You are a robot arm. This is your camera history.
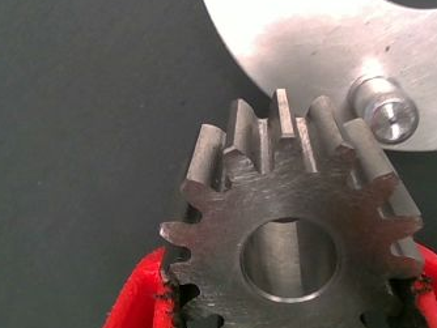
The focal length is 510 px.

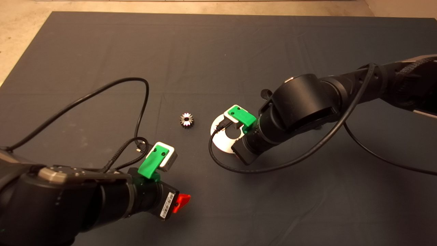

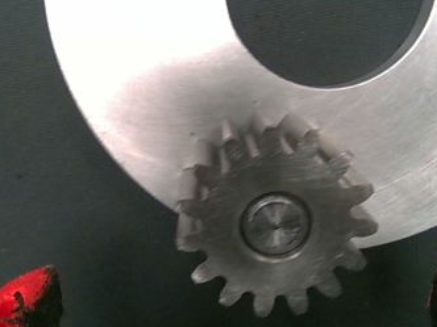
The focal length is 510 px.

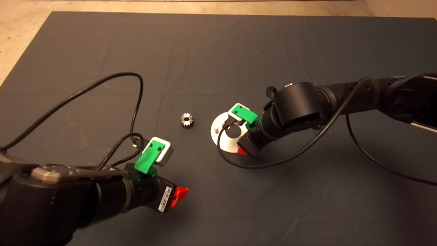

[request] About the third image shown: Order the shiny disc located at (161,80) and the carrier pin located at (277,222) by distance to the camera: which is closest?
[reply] the carrier pin
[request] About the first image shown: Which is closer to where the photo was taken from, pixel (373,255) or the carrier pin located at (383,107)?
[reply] pixel (373,255)
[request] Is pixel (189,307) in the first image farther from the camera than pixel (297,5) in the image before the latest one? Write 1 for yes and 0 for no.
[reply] 0
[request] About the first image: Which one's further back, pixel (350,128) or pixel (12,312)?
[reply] pixel (12,312)
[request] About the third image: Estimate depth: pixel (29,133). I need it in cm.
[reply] approx. 13.3 centimetres
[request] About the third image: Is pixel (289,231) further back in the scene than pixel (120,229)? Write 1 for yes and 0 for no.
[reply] 0
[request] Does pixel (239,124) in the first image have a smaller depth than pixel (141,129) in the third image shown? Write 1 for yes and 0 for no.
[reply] 1
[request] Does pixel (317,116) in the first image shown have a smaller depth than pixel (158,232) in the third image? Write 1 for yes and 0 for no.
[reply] 1
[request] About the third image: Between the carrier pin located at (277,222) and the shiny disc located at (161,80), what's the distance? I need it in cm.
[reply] approx. 4.7 centimetres
